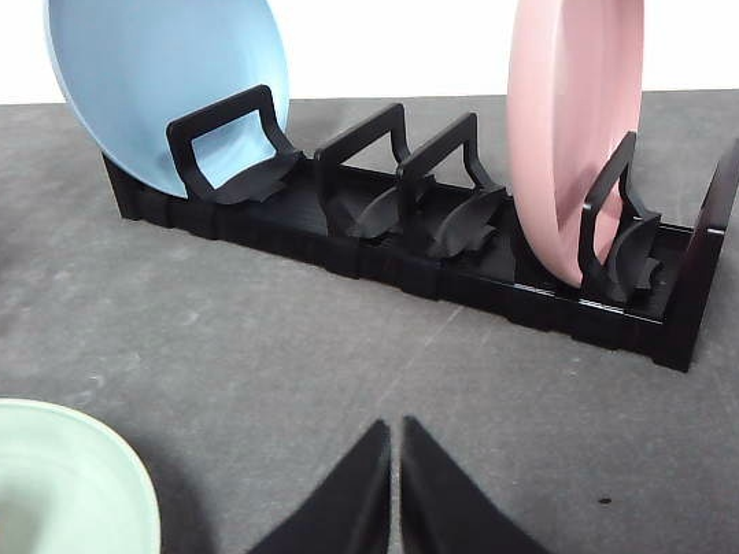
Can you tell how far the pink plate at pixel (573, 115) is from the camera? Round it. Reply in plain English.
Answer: The pink plate at pixel (573, 115) is at a depth of 36cm.
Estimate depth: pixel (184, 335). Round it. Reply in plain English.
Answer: The depth of pixel (184, 335) is 35cm.
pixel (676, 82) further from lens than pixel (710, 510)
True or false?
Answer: true
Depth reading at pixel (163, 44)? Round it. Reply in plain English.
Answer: Relative to the camera, pixel (163, 44) sits at a depth of 46cm.
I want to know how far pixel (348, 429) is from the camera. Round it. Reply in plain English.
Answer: The photo places pixel (348, 429) at a depth of 28cm.
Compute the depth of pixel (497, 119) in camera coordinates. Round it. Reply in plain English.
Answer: Pixel (497, 119) sits 62cm from the camera.
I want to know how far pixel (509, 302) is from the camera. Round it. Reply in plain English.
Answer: Pixel (509, 302) is at a depth of 34cm.
